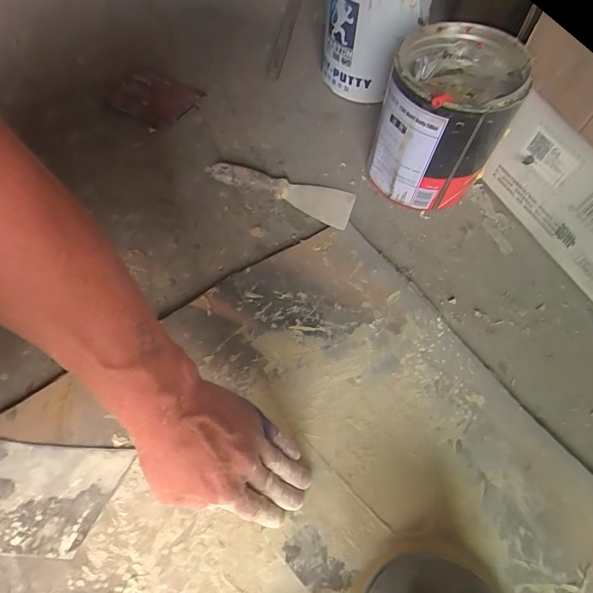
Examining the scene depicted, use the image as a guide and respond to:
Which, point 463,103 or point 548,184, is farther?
point 548,184

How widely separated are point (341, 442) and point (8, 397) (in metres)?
0.339

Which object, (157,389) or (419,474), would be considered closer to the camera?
(157,389)

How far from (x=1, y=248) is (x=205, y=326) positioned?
0.789 ft

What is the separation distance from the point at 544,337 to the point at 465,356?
0.339ft

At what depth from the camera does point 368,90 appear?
0.588 metres

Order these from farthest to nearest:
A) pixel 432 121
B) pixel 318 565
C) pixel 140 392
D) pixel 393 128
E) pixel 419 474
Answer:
pixel 393 128, pixel 432 121, pixel 419 474, pixel 318 565, pixel 140 392

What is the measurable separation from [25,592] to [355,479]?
0.291 meters

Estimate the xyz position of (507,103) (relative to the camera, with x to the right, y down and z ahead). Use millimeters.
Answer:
(222, -202, 387)

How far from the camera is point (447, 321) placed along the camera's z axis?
43.5cm

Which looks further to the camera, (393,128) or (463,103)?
(393,128)

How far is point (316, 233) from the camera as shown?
0.481 m

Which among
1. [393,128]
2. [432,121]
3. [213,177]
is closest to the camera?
[432,121]

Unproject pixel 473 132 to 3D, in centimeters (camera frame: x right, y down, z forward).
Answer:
(19.4, -17.9, 40.4)

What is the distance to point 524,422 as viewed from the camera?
380 mm

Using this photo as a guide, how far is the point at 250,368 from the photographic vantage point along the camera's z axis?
1.286 ft

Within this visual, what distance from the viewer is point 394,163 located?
0.474 metres

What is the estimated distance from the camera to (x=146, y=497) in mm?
333

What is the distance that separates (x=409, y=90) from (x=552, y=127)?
17.6 centimetres

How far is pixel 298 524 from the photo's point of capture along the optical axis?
0.327 meters

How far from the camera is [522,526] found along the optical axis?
0.335 m

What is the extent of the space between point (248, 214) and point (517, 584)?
0.475 m

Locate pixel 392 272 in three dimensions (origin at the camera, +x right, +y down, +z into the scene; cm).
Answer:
(12.0, -2.9, 46.1)
